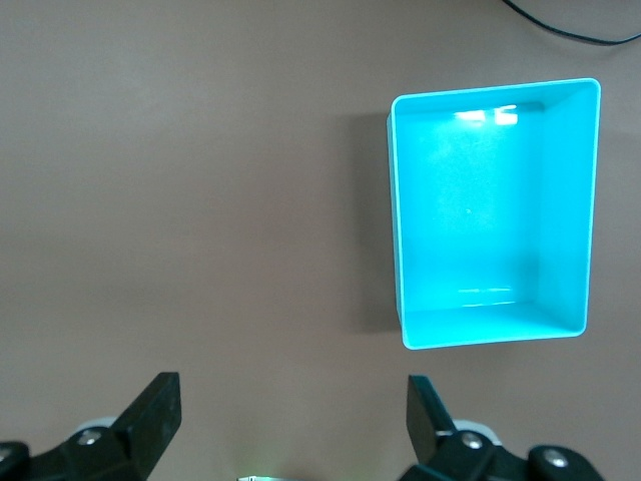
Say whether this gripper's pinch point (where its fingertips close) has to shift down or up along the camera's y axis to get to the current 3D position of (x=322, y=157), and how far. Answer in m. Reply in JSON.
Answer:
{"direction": "up", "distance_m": 0.181}

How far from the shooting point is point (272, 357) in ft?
2.052

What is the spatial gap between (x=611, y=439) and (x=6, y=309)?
1019mm

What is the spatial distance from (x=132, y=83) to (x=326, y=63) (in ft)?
0.894

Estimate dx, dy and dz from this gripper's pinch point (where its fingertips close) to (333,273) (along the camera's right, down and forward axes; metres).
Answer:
(0.026, -0.012, 0.431)

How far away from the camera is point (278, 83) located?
538mm

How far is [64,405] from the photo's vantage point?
0.648 meters

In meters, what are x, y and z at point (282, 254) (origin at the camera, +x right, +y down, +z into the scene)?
(-0.060, 0.018, 0.589)

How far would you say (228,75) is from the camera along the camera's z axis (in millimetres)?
537

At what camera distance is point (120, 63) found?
0.535 metres

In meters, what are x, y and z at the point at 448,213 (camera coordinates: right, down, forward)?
(0.186, -0.042, 0.575)

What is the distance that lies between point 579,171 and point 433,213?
0.190 metres

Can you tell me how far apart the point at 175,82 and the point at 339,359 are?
1.577 feet

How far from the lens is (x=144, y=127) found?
553mm

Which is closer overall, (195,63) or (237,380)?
(195,63)

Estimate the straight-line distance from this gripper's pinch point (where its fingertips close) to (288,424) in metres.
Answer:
0.549

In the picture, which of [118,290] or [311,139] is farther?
[118,290]

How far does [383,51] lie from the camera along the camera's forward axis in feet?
1.734

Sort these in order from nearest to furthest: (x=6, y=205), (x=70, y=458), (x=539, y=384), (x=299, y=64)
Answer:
(x=70, y=458) → (x=299, y=64) → (x=6, y=205) → (x=539, y=384)

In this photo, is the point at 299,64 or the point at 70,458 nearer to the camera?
the point at 70,458

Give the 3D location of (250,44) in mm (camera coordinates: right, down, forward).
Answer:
(-99, -271, 528)

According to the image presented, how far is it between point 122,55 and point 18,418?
61.9cm

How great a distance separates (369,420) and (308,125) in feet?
1.589

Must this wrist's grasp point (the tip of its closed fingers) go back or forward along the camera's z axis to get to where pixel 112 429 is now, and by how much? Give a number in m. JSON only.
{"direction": "back", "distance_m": 0.050}

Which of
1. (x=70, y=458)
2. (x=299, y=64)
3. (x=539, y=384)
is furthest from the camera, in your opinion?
(x=539, y=384)

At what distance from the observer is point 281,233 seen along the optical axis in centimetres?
58.3

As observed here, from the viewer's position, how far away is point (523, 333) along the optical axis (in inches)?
19.96
